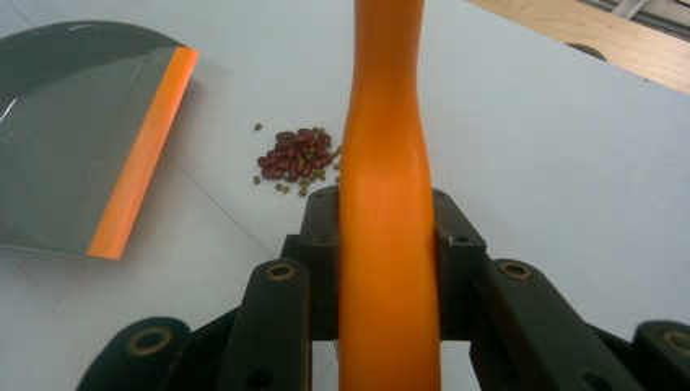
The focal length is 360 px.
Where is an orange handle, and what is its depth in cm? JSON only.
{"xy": [389, 298], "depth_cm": 7.6}
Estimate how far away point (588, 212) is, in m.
0.228
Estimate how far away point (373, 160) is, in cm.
9.0
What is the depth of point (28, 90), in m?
0.269
